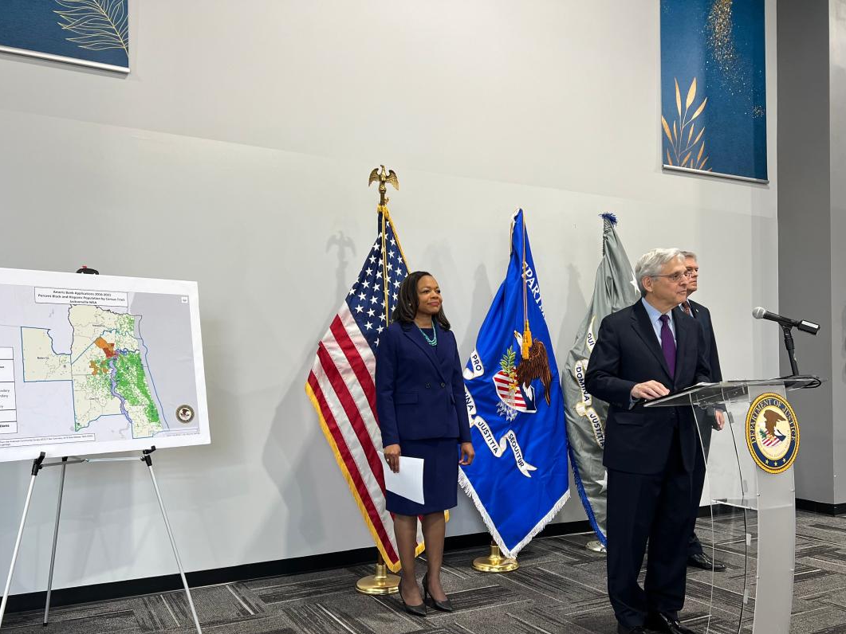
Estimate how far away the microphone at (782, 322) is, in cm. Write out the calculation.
Edges: (752, 311), (818, 331)
True span across the line of sight ≈ 23.3 cm
Span in the image = sqrt((818 - 752)^2 + (331 - 311)^2) = 69 px
Focal length ≈ 750 px
Depth = focal length * true span / span in the image = 750 * 23.3 / 69 = 253.3 cm
